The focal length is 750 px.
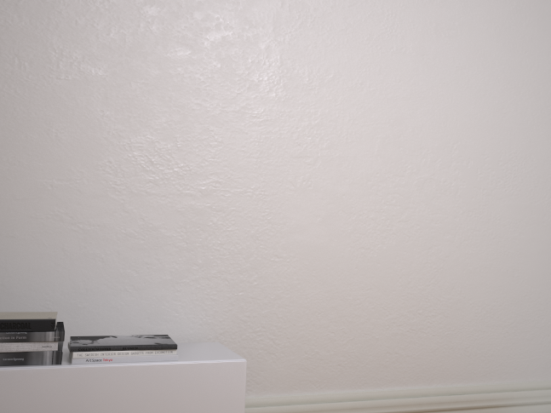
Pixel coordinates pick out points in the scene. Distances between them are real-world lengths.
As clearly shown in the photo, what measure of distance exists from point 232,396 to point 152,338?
0.37 meters

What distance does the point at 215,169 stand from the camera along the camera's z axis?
10.5 ft

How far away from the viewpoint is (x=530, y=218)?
3642 mm

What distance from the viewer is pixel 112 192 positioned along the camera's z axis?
3088mm

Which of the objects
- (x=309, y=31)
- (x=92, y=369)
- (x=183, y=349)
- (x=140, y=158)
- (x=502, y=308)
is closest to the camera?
(x=92, y=369)

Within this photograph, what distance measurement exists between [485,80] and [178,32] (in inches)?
58.5

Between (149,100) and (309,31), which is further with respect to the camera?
(309,31)

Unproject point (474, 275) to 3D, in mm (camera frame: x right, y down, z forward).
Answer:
(952, 332, 3541)

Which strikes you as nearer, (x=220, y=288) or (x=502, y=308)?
(x=220, y=288)

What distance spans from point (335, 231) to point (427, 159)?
57 centimetres

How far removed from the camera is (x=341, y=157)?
337cm

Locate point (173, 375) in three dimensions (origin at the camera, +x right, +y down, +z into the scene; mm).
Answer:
(-338, 565, 2611)

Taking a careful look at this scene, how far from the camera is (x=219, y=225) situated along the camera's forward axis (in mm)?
3204

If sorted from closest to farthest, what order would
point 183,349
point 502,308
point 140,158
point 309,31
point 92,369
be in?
point 92,369, point 183,349, point 140,158, point 309,31, point 502,308

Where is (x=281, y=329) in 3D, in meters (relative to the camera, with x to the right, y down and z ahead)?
(0.03, 0.52, 3.27)

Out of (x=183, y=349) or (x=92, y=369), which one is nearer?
(x=92, y=369)

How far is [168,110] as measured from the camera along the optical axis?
3.16 metres

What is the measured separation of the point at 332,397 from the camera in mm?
3306

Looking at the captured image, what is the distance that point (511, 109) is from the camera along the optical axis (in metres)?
3.63

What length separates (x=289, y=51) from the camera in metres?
3.31

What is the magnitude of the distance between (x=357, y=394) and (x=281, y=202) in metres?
0.92

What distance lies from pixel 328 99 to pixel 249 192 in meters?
0.55

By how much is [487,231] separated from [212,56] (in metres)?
1.53
